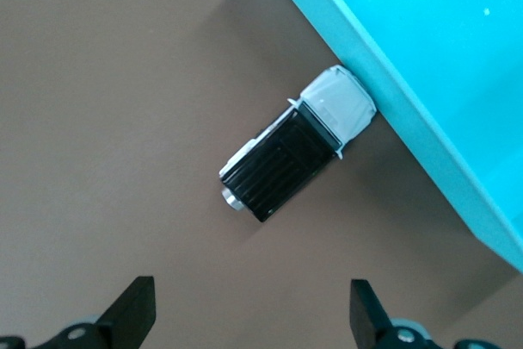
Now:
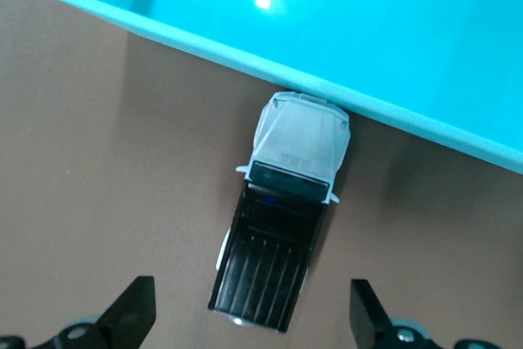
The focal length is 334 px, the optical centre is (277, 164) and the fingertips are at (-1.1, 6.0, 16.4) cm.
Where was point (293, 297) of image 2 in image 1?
[281, 201]
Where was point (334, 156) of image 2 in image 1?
[353, 128]
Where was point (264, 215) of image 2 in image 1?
[295, 138]
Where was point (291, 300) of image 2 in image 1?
[279, 202]
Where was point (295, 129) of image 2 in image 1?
[340, 96]
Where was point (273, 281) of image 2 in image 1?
[275, 183]
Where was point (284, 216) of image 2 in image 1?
[306, 146]
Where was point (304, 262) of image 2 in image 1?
[301, 182]
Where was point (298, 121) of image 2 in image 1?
[345, 92]
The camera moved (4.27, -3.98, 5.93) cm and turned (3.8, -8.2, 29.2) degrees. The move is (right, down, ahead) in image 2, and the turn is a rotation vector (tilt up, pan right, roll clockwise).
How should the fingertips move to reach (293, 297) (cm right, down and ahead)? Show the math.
In image 1: (281, 201)
Lens distortion: small
Corrected for the turn = (281, 201) rotated by (-3.8, 8.2, -29.2) degrees = (351, 204)
Parallax in y = 204 − 297 = -93 px
Pixels from centre = 204 − 164 = 40 px
Depth = (focal length × move down − pixels from centre × move ahead) / parallax = (334 × (-3.98) − 40 × 5.93) / (-93) = (-1329.32 − 237.2) / (-93) = -1566.52 / (-93) = 16.8 cm
Right of the camera = (x − centre x) × depth / focal length = (293 − 277) × 16.8 / 334 = 0.8 cm
Down from the camera = (y − centre y) × depth / focal length = (297 − 164) × 16.8 / 334 = 6.7 cm
Offset = (right, down, depth) − fingertips = (0.8, 6.7, 16.8) − (-1.1, 6.0, 16.4) = (1.9, 0.7, 0.4) cm
Between the fingers? yes
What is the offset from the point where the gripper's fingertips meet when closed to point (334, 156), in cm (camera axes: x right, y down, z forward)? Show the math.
In image 1: (353, 128)
Lens distortion: small
Corrected for the turn = (353, 128) rotated by (-3.8, 8.2, -29.2) degrees = (379, 103)
Parallax in y = 103 − 156 = -53 px
Pixels from centre = 103 − 164 = -61 px
Depth = (focal length × move down − pixels from centre × move ahead) / parallax = (334 × (-3.98) − (-61) × 5.93) / (-53) = (-1329.32 − (-361.73)) / (-53) = -967.59 / (-53) = 18.3 cm
Right of the camera = (x − centre x) × depth / focal length = (334 − 277) × 18.3 / 334 = 3.1 cm
Down from the camera = (y − centre y) × depth / focal length = (156 − 164) × 18.3 / 334 = -0.4 cm
Offset = (right, down, depth) − fingertips = (3.1, -0.4, 18.3) − (-1.1, 6.0, 16.4) = (4.2, -6.4, 1.9) cm
Between the fingers? no
